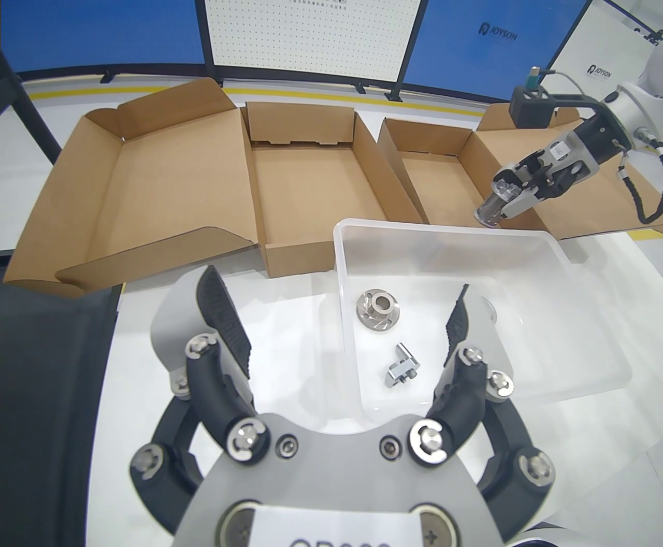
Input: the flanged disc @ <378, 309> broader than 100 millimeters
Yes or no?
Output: no
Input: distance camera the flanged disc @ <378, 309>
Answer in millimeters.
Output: 308 millimeters.
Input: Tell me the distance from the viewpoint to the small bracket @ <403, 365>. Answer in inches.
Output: Approximately 11 inches.
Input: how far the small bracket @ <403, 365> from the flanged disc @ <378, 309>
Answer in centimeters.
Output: My estimate is 7 centimeters.
